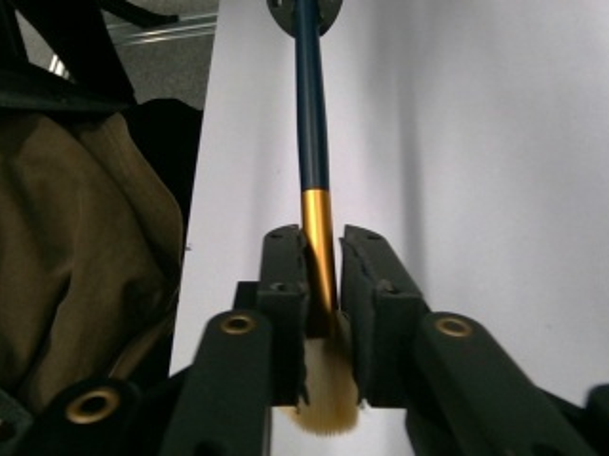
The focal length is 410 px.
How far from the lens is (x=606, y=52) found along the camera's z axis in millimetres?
202

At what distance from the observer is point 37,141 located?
30.3cm

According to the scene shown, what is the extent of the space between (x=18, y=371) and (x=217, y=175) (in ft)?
0.575

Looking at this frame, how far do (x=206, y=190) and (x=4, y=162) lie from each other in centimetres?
17.7

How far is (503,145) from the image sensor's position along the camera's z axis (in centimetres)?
19.2

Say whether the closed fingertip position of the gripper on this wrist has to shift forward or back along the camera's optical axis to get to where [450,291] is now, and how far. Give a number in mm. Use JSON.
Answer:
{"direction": "forward", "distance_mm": 60}

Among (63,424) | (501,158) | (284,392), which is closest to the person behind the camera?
(63,424)

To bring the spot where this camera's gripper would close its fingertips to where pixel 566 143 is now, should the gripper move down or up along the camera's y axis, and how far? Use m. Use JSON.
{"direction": "up", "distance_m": 0.046}

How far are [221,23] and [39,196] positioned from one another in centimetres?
17.3

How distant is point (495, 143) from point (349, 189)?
6.9cm

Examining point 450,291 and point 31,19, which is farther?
point 31,19

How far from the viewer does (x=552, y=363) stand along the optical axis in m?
0.157

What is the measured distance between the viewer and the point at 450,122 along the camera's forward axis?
20.1 centimetres

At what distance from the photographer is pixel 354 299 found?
0.290 feet

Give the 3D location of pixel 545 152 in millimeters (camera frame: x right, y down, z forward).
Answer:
(106, -33, 188)

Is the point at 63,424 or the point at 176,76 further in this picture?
the point at 176,76

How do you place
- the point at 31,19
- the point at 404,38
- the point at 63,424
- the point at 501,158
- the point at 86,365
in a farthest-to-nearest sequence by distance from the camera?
the point at 31,19, the point at 86,365, the point at 404,38, the point at 501,158, the point at 63,424

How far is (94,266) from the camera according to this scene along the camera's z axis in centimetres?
26.1

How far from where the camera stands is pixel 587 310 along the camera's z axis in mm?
162

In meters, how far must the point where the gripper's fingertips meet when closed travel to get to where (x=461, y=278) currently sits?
0.088

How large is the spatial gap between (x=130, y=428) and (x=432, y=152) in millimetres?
177

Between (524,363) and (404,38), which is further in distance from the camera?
(404,38)

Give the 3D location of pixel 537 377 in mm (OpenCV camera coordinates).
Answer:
(85, 55, 156)

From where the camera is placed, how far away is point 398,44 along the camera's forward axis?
0.732 ft

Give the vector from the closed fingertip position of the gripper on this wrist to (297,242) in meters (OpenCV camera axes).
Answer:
(-0.003, -0.005, -0.016)

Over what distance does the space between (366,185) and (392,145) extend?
2.5cm

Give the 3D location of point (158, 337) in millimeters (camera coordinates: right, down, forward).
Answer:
(-102, 77, 283)
